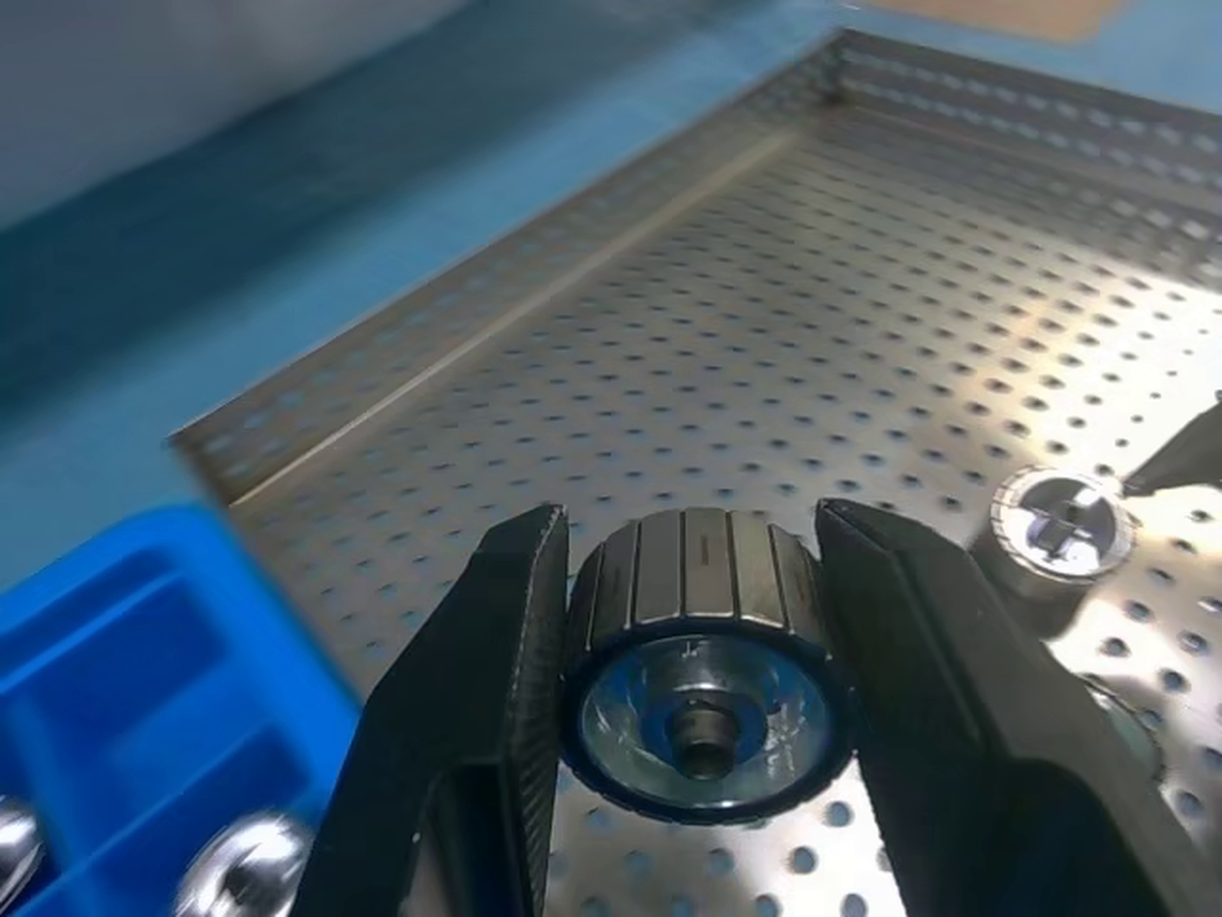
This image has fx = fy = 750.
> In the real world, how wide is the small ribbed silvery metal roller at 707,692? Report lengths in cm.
Something like 2.8 cm.
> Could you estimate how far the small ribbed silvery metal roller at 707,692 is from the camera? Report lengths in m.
It's roughly 0.079 m from the lens.
